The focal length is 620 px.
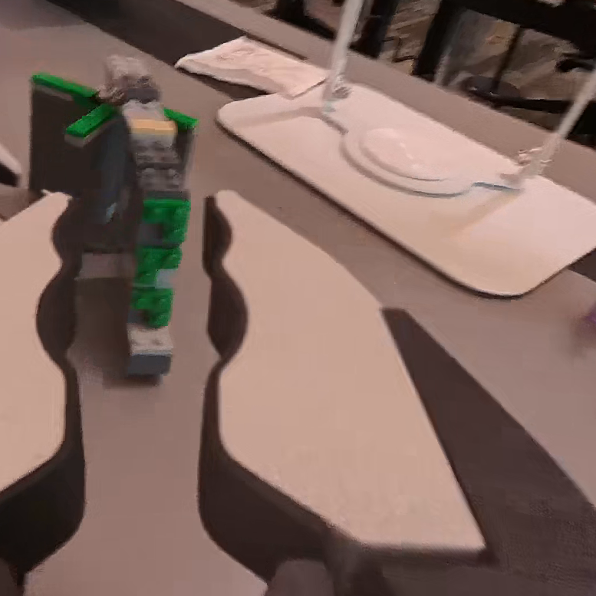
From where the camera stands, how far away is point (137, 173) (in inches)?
8.40

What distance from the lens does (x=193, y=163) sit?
1.220 feet

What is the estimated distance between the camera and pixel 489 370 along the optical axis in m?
0.305

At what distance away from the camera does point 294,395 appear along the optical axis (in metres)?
0.084

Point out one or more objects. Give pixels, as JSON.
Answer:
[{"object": "wall", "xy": [123, 198]}]

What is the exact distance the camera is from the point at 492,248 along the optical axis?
379 mm
